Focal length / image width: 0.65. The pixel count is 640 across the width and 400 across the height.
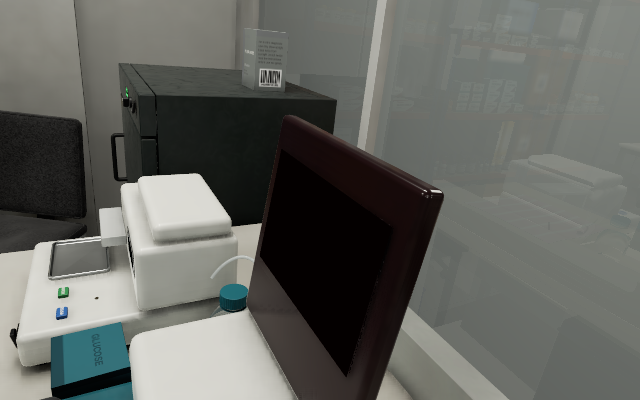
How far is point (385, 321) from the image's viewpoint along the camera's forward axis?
297 mm

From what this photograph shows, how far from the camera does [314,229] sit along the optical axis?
1.254 ft

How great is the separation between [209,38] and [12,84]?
3.018 ft

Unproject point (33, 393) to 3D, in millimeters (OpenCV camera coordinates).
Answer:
(-422, 285, 617)

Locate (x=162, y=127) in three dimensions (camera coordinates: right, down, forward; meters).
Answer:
(-0.396, -0.182, 1.053)

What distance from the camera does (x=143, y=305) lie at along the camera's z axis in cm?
69.5

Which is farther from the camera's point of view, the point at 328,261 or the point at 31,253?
the point at 31,253

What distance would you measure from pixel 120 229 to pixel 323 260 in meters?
0.587

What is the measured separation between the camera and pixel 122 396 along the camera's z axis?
19.87 inches

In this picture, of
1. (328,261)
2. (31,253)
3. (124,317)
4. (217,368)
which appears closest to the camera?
(328,261)

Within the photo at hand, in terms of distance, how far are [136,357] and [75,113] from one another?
74.02 inches

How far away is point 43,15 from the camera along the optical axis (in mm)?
1775

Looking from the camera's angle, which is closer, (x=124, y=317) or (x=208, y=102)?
(x=124, y=317)

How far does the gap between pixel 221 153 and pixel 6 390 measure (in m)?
0.697

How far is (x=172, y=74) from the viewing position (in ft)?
4.615

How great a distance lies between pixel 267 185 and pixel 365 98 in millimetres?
388

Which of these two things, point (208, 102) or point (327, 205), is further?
point (208, 102)

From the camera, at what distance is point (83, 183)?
1.776 meters

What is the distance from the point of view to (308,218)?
39.3 centimetres

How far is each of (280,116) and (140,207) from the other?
1.690 feet

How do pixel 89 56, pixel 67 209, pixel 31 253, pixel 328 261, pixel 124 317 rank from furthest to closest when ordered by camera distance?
pixel 89 56, pixel 67 209, pixel 31 253, pixel 124 317, pixel 328 261

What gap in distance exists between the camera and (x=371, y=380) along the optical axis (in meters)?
0.312

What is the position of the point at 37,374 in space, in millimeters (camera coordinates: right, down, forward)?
(-438, 270, 650)
